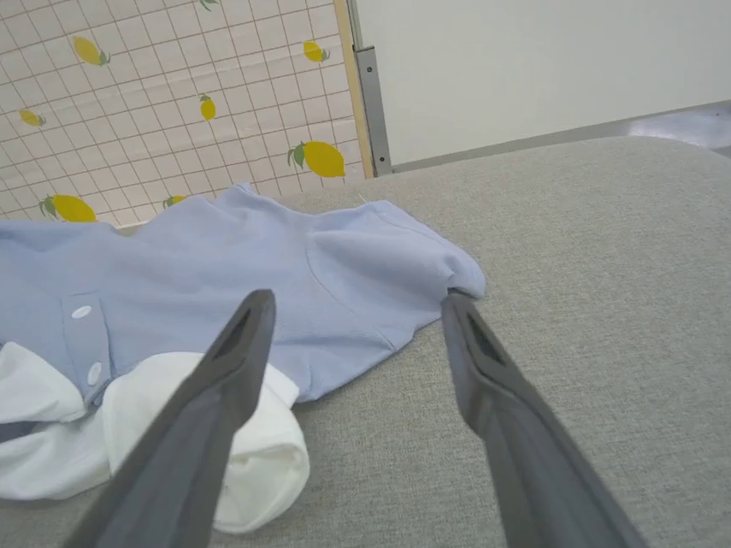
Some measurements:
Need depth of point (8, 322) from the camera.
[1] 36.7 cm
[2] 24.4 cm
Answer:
2
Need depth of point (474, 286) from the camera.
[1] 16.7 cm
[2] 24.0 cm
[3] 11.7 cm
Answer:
2
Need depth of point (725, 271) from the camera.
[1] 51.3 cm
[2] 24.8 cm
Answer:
2
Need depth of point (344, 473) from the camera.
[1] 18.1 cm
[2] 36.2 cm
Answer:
1
